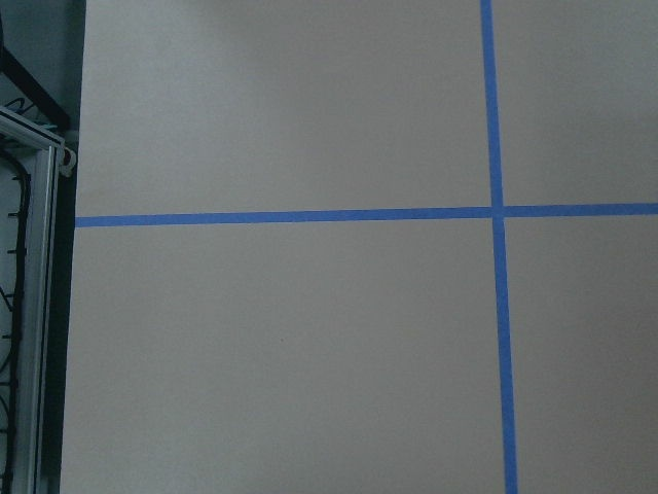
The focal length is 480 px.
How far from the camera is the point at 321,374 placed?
413 mm

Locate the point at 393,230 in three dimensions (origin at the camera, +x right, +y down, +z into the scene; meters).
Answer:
(0.056, -0.016, 0.413)

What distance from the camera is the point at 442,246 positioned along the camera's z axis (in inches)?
15.96

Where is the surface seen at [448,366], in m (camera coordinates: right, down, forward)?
(0.100, 0.098, 0.397)

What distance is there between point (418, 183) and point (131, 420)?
1.101 feet

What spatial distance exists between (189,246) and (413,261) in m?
0.203

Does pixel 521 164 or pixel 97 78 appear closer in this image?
pixel 521 164

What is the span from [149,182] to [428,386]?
0.312 meters

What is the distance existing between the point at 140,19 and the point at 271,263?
0.900ft

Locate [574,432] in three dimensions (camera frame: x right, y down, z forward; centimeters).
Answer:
(19.5, 14.6, 37.9)

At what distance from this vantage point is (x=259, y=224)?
43.1 cm

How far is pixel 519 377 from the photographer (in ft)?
1.274

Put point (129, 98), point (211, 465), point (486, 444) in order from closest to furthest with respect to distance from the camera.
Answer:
point (486, 444)
point (211, 465)
point (129, 98)

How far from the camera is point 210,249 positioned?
1.430ft

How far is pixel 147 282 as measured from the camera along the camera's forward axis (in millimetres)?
442

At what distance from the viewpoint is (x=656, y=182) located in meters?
0.384

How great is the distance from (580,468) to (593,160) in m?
0.248

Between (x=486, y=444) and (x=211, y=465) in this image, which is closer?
(x=486, y=444)

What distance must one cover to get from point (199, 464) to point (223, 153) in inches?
11.02

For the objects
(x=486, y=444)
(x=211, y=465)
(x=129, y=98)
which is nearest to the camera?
(x=486, y=444)

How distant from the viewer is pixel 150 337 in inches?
17.23

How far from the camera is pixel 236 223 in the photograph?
0.434m

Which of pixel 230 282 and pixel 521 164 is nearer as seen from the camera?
pixel 521 164
